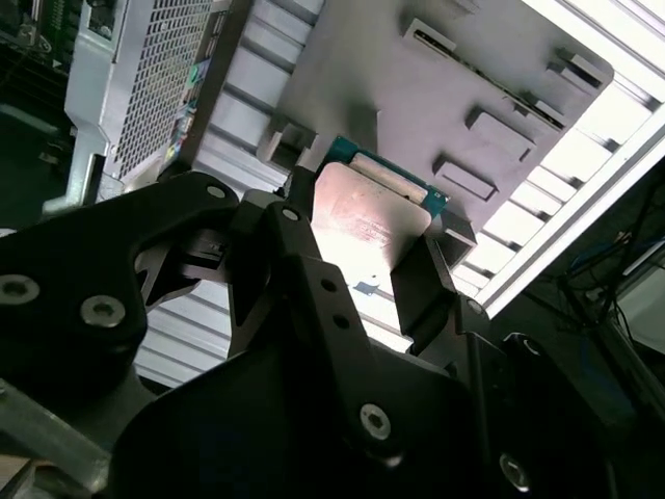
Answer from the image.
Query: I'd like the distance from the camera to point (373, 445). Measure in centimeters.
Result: 6.0 centimeters, roughly.
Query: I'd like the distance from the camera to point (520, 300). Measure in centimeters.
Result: 144.5 centimeters, roughly.
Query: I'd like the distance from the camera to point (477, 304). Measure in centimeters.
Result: 12.6 centimeters, roughly.
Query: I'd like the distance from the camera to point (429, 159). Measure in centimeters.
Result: 35.8 centimeters, roughly.
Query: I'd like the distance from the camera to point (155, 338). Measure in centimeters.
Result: 51.3 centimeters, roughly.
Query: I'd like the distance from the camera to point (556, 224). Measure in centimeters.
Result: 38.9 centimeters, roughly.
